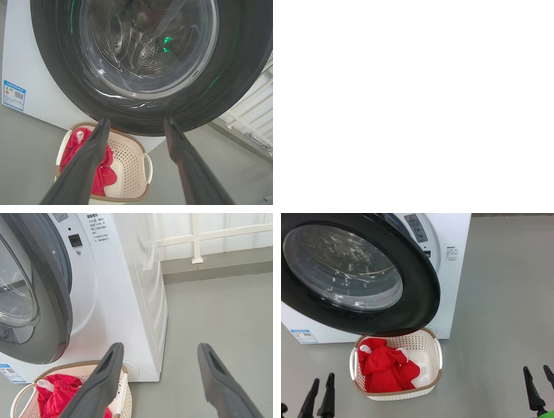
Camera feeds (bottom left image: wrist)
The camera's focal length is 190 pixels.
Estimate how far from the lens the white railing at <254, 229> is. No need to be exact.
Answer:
40 in
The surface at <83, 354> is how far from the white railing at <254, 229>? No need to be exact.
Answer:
45 in
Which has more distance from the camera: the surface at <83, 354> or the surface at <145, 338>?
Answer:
the surface at <83, 354>
